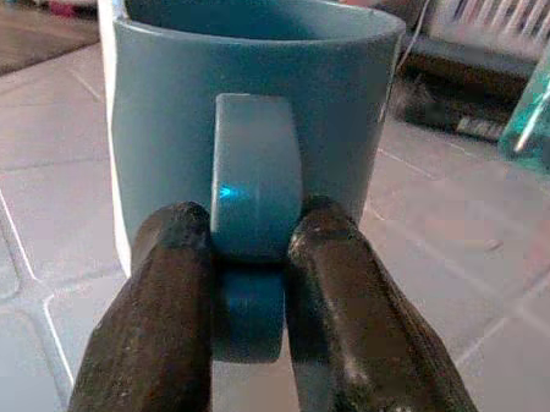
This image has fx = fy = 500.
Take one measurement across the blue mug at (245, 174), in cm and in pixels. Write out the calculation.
Real size ≈ 7.7 cm
Endpoints: (110, 151), (365, 196)
Apparent size = √((365 − 110)² + (196 − 151)²) = 259 px
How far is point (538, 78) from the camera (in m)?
0.43
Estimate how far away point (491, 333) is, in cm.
20.6
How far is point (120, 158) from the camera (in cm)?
13.9
